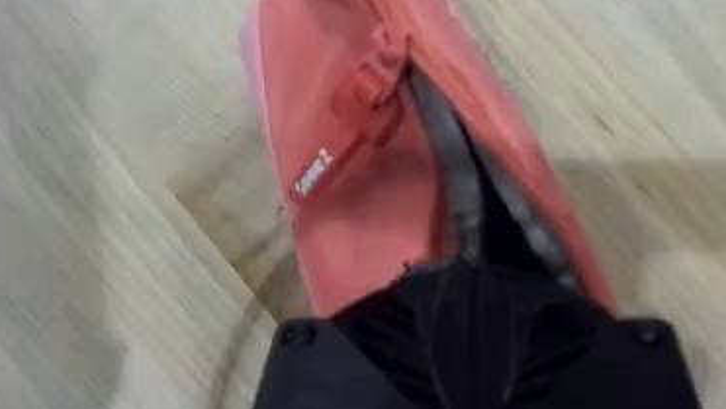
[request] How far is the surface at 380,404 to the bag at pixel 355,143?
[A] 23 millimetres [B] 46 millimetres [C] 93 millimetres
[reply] C
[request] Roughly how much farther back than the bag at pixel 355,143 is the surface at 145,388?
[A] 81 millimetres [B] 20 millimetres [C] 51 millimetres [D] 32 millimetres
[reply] A
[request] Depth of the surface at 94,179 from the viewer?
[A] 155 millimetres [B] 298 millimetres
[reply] B
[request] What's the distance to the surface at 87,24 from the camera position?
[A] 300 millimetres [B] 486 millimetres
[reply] A
